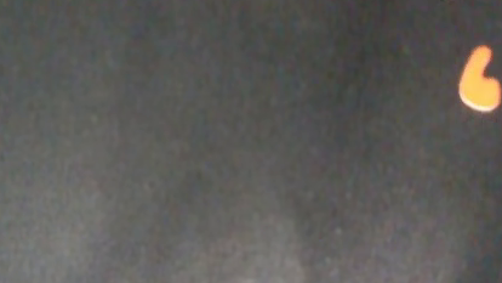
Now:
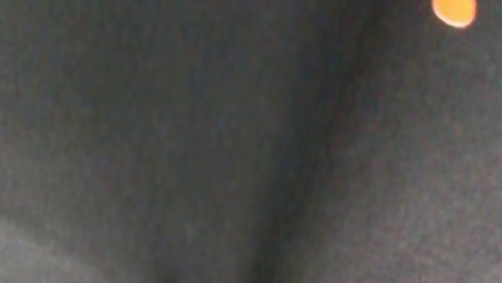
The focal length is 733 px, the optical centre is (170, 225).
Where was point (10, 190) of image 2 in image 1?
out of view
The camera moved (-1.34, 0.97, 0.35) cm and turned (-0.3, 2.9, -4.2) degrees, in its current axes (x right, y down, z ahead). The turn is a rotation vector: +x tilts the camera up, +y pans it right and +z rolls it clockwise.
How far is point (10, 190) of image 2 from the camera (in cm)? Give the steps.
Match in image 1: out of view, so can't triangulate
Estimated depth ≈ 10.7 cm
